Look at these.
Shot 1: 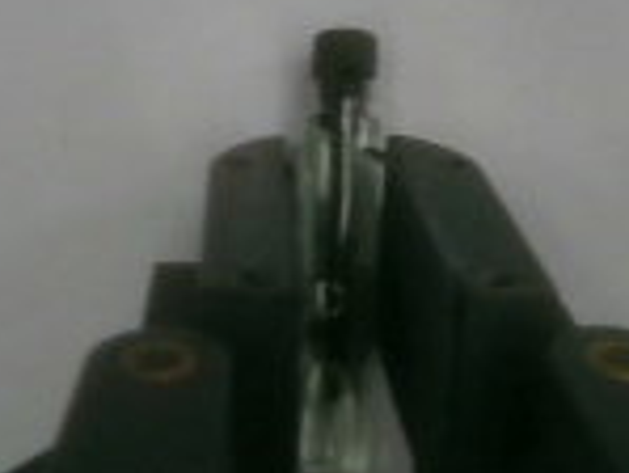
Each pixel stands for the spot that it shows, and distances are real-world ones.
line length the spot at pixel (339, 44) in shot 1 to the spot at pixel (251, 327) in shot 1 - 2.0 inches
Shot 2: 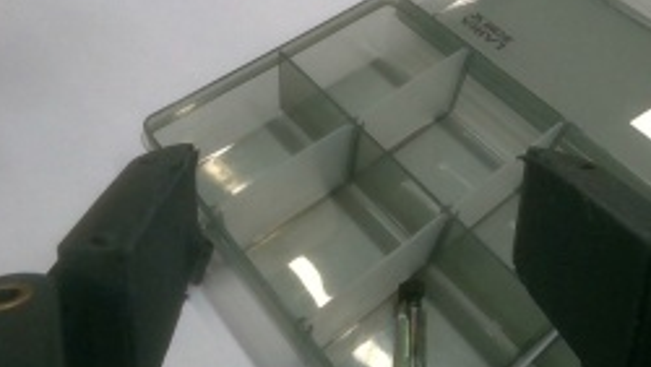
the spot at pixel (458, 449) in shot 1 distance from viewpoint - 3.0 inches
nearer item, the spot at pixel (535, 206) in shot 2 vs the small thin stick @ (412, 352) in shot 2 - The spot at pixel (535, 206) in shot 2
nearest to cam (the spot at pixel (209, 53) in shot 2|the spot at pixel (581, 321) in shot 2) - The spot at pixel (581, 321) in shot 2
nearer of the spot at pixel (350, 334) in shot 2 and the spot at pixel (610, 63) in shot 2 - The spot at pixel (350, 334) in shot 2
